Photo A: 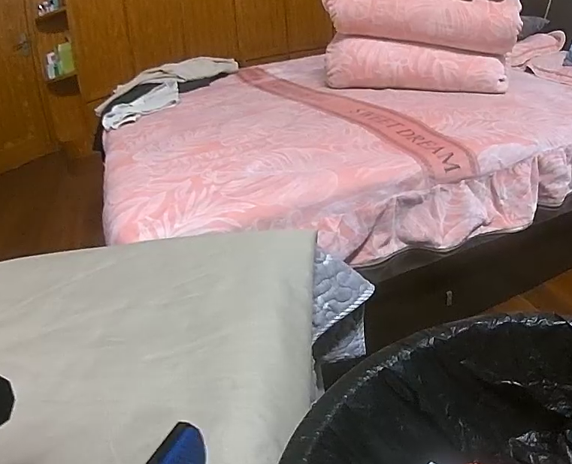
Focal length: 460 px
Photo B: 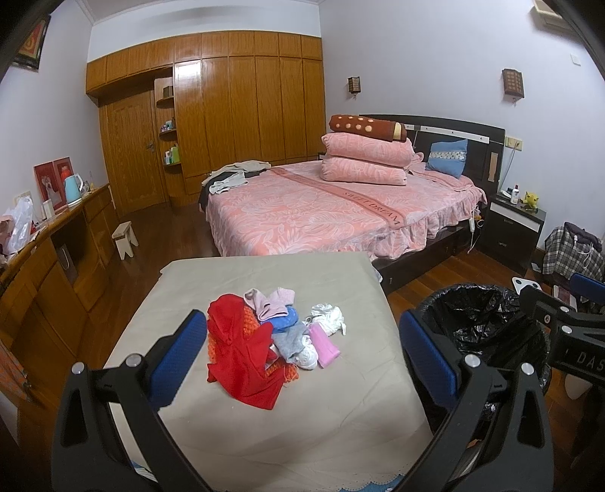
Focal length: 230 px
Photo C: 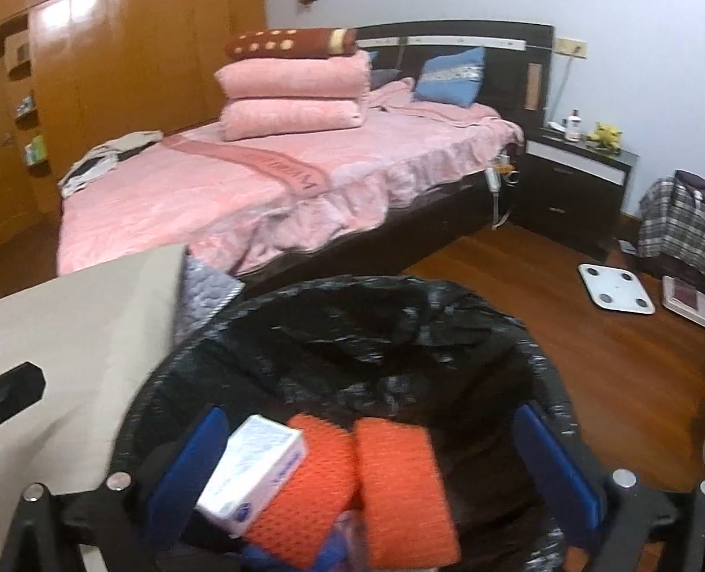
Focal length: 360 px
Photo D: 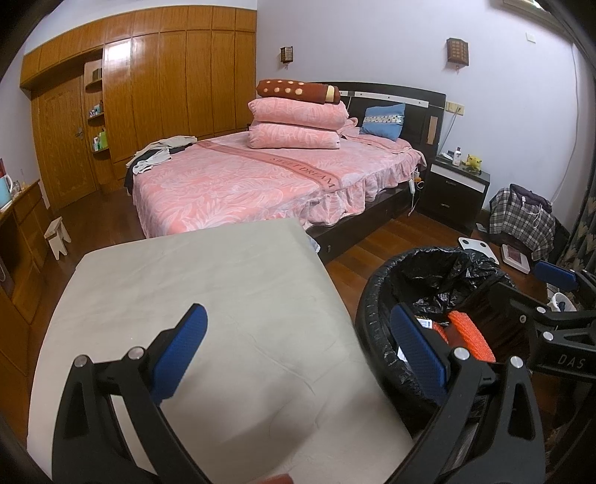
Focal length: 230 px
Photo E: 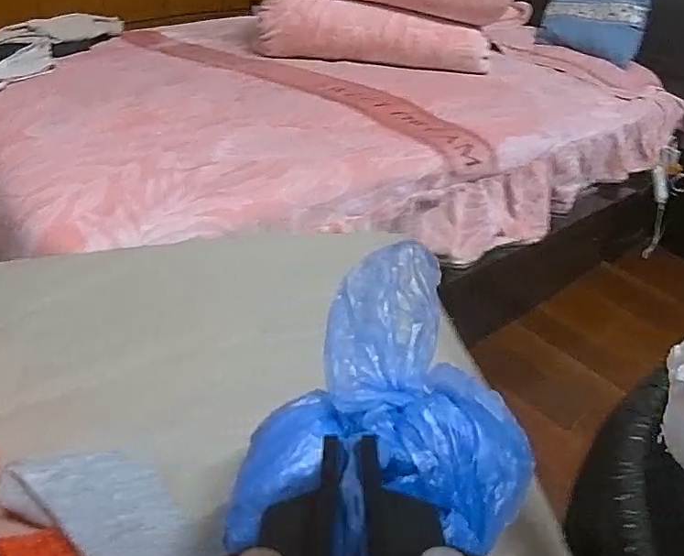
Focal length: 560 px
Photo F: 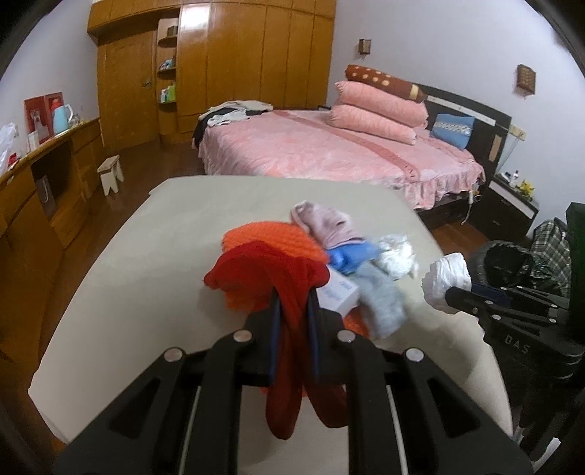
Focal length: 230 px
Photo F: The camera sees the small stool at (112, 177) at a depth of 141.3 cm.
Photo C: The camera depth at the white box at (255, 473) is 24.1 cm.
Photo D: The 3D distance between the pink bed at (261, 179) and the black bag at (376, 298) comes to 75.4 cm.
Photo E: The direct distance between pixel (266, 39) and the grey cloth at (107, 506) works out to 135.8 cm.
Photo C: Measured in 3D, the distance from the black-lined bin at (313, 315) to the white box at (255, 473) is 16.3 cm.
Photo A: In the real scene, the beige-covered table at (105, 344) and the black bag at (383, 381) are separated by 28.3 cm, point to point.
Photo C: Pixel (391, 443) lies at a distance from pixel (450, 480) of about 6.7 cm.
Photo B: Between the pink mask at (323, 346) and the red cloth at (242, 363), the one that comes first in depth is the red cloth.
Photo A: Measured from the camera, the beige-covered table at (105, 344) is 43.8 cm away.
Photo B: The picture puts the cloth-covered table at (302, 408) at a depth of 28.2 cm.
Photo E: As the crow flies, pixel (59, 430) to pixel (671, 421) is 29.8 cm.
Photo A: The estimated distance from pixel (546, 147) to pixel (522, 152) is 9.4 cm.
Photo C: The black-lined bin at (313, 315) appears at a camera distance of 34.9 cm.
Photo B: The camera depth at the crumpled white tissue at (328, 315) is 41.5 cm.
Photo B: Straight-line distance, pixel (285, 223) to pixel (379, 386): 78.2 cm.
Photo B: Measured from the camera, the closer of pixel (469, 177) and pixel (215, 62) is pixel (469, 177).
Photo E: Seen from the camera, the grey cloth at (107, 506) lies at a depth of 22.2 cm.
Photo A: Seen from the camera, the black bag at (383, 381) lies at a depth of 32.9 cm.
